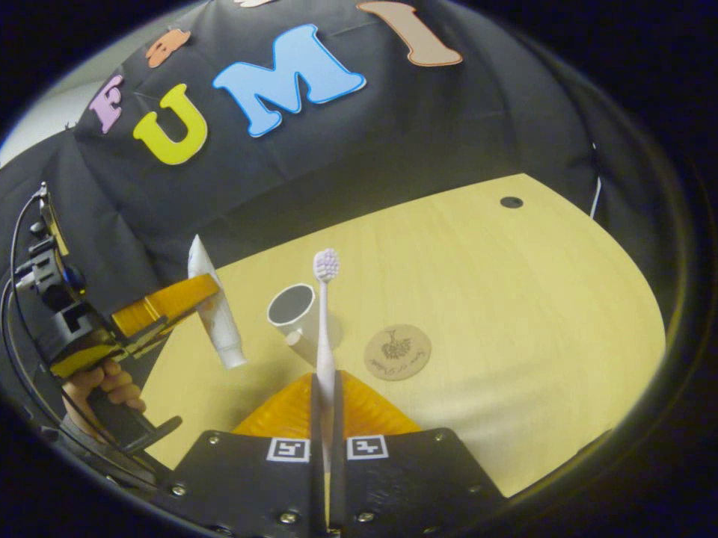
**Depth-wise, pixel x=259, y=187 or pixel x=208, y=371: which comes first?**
pixel x=208, y=371

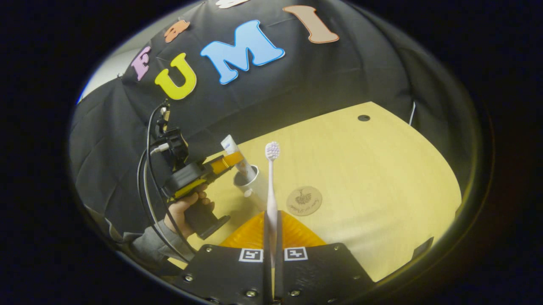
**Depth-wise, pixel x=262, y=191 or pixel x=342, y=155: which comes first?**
pixel x=262, y=191

